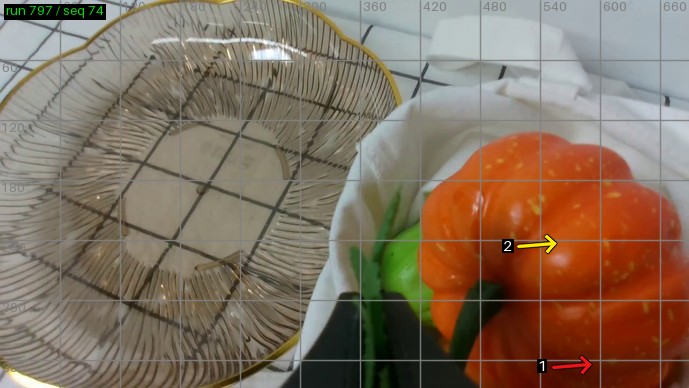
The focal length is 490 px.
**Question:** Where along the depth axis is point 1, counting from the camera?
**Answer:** Around 143 mm

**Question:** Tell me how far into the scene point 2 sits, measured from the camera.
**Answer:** Around 147 mm

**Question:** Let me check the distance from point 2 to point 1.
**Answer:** Around 36 mm

